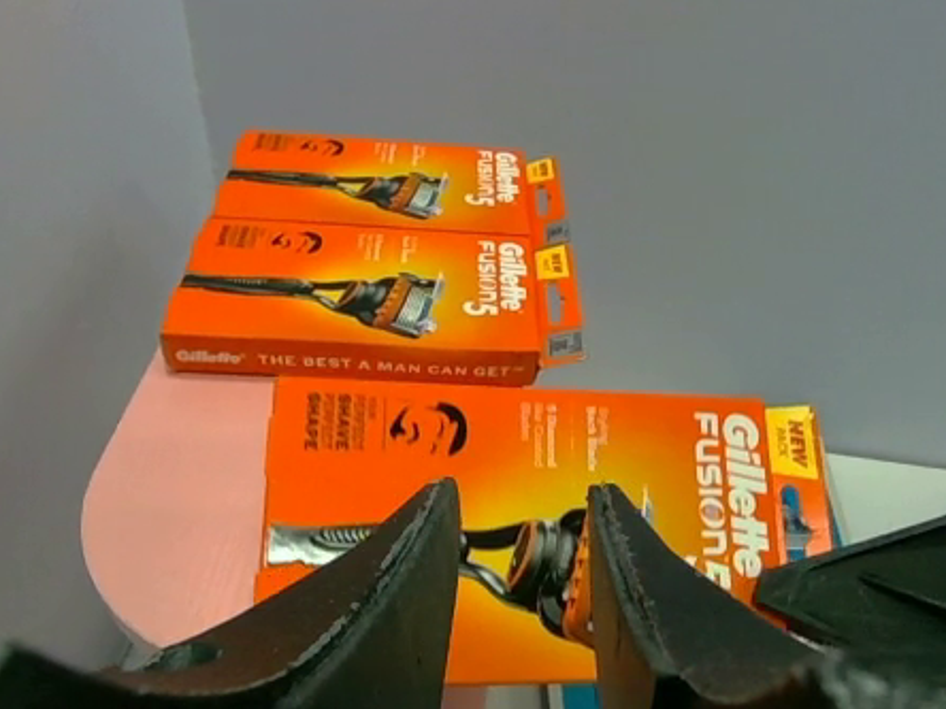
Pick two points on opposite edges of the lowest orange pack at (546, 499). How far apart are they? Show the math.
Actual size ~ 9.6 cm
Edge pixels: (539, 683), (551, 391)
Apparent size = sqrt((551 - 539)**2 + (683 - 391)**2) = 292 px
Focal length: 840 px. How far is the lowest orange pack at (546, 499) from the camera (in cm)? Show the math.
Distance from the camera = focal length * actual size / apparent size = 840 * 9.6 / 292 = 27.6 cm
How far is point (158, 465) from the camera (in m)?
0.352
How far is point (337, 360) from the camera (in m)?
0.388
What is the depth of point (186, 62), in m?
0.657
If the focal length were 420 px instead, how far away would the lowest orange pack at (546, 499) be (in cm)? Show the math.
Distance from the camera = focal length * actual size / apparent size = 420 * 9.6 / 292 = 13.8 cm
